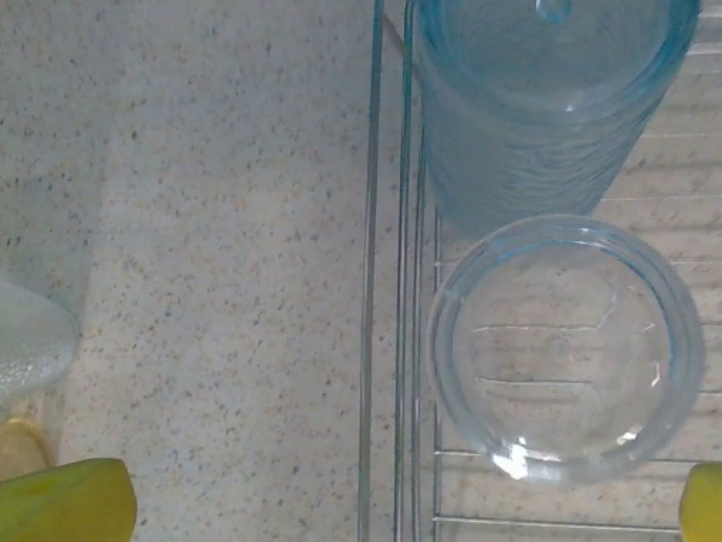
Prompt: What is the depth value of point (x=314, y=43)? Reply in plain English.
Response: From the lens, point (x=314, y=43) is about 323 mm away.

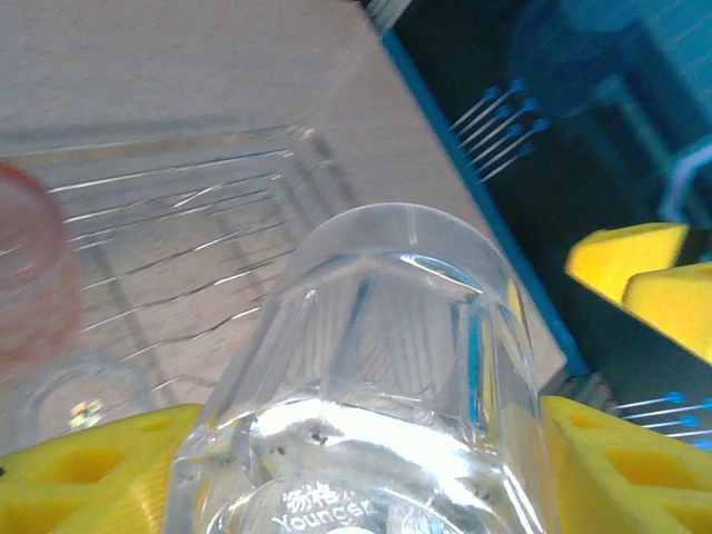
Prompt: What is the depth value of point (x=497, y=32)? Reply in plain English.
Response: From the lens, point (x=497, y=32) is about 671 mm away.

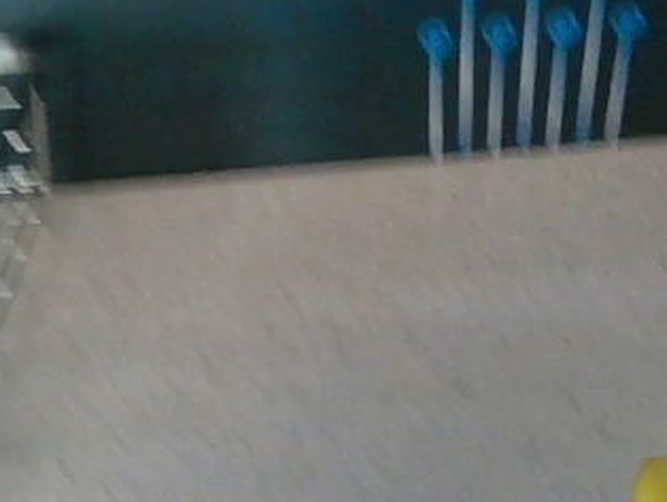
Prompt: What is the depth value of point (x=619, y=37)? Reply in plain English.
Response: From the lens, point (x=619, y=37) is about 493 mm away.

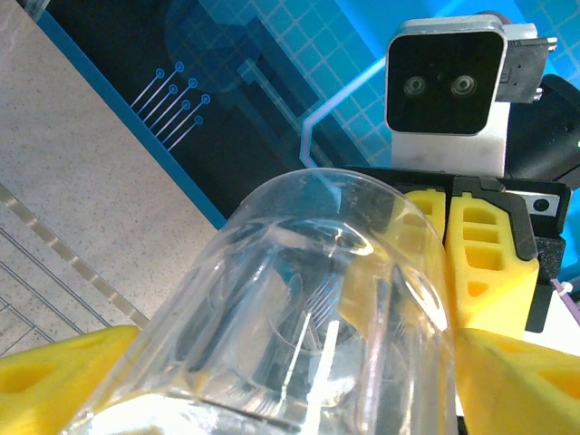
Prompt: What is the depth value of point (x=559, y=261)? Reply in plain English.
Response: From the lens, point (x=559, y=261) is about 151 mm away.

